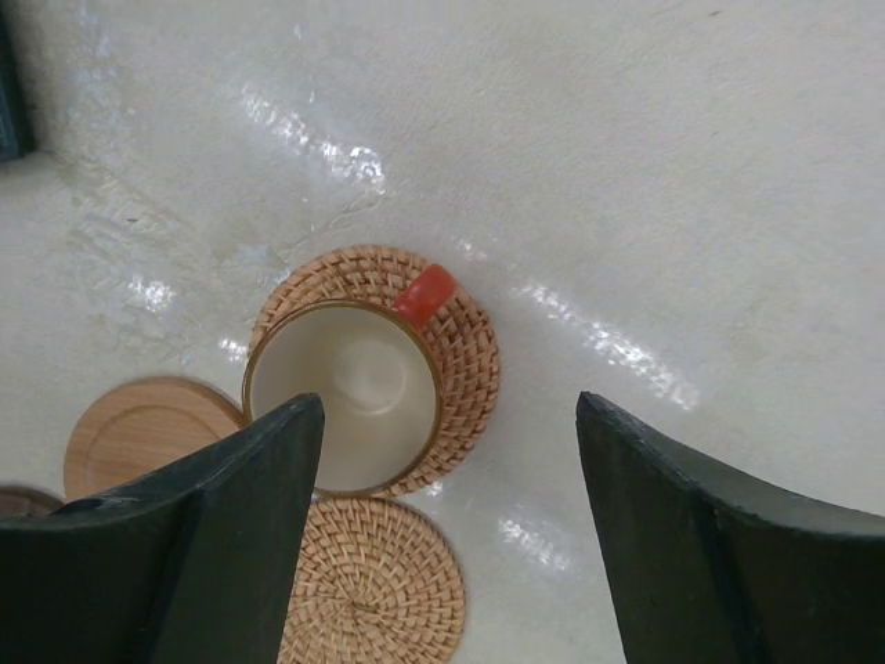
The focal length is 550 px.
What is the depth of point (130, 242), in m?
0.23
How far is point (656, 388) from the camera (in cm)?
23.1
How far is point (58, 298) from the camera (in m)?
0.24
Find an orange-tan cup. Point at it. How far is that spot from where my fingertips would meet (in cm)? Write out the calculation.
Where the fingertips would meet: pixel (448, 406), depth ≈ 14.9 cm
Orange-tan cup: pixel (357, 353), depth ≈ 21.7 cm
Forward = object depth − fingertip depth = 21.7 − 14.9 = 6.8 cm
Right of the fingertips ≈ -3.7 cm
Down from the fingertips ≈ -1.3 cm
Distance = √(forward² + right² + down²) = √(6.8² + (-3.7)² + (-1.3)²) = 7.8 cm
